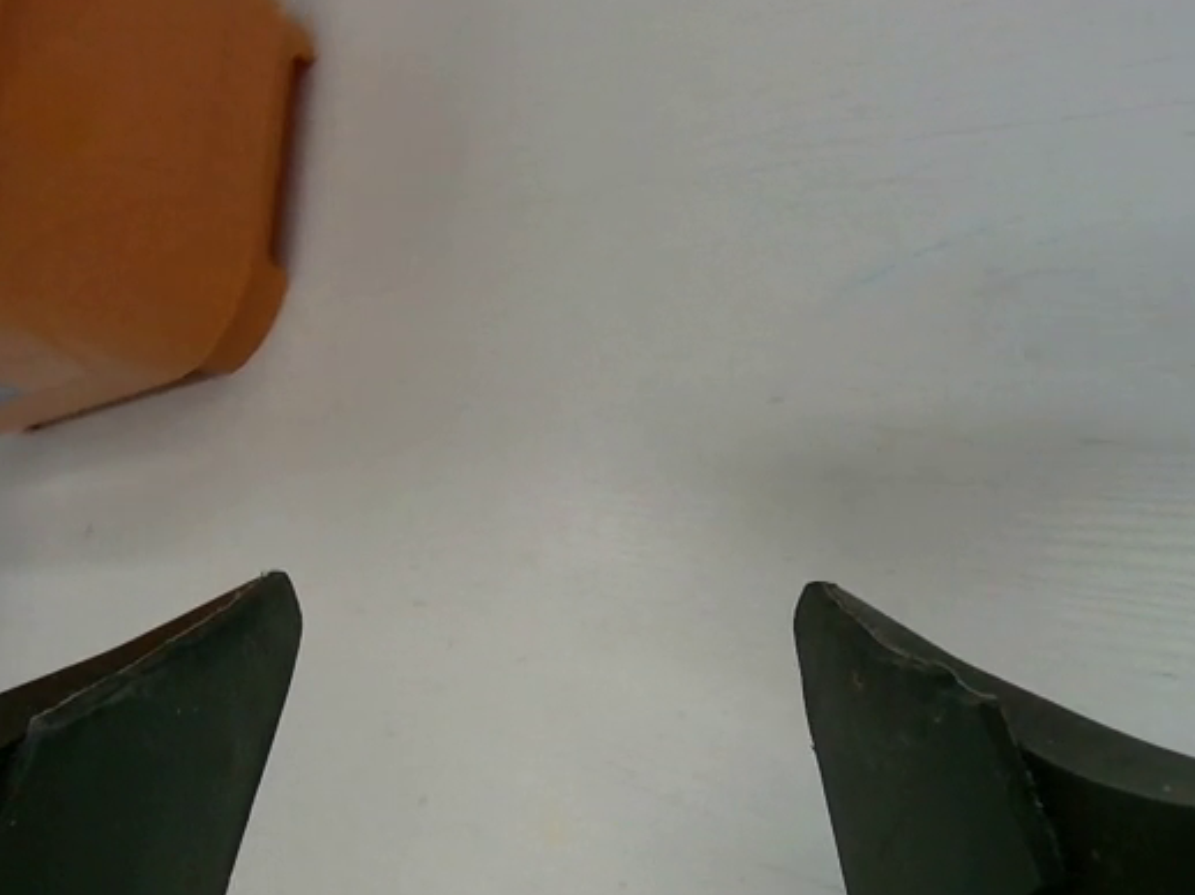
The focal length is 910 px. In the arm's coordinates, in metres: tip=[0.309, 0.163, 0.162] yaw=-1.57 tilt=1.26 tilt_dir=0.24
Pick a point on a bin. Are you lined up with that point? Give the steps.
Bin: pixel (77, 264)
Spot straight below the gripper: (859, 677)
Gap right in the image ≈ -0.290 m
Gap up in the image ≈ 0.183 m
Image right, in the arm's axes = (cos(yaw), sin(yaw)) = (cos(-1.57), sin(-1.57)) = (0.001, -1.000)
Image up, in the arm's axes = (-sin(yaw), cos(yaw)) = (1.000, 0.001)
Move = gap right × image right + gap up × image up = -0.290 × (0.001, -1.000) + 0.183 × (1.000, 0.001) = (0.183, 0.290) m
Goal = tip + move = (0.309, 0.163) + (0.183, 0.290) = (0.492, 0.453) m
Distance to move = √(0.183² + 0.290²) = 0.343 m
Lined up (within 0.02 m)? 0.343 ≥ 0.02, so no
